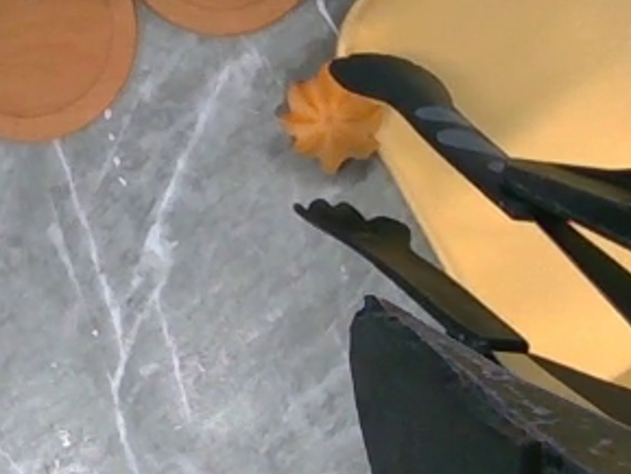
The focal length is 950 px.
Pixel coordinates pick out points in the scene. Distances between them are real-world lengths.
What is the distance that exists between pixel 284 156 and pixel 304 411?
0.383ft

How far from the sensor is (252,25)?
0.390m

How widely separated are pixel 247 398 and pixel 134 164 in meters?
0.118

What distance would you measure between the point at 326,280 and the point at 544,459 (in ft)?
1.114

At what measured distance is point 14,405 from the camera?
0.400m

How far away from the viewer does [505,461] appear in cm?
9.5

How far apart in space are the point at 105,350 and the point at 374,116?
152 mm

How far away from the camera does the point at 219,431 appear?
42.8 cm

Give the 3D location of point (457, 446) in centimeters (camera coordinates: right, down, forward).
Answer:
(1.4, 2.2, 10.7)

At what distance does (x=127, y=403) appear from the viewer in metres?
0.414

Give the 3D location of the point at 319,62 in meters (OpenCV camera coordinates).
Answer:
(0.000, -0.075, 0.408)

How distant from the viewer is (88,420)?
411mm

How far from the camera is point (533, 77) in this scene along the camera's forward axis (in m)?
0.433

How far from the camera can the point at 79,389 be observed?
16.02 inches

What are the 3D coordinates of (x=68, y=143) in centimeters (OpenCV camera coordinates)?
(-10.4, -3.9, 38.5)

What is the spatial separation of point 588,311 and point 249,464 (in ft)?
0.554

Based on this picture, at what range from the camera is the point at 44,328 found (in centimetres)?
39.8
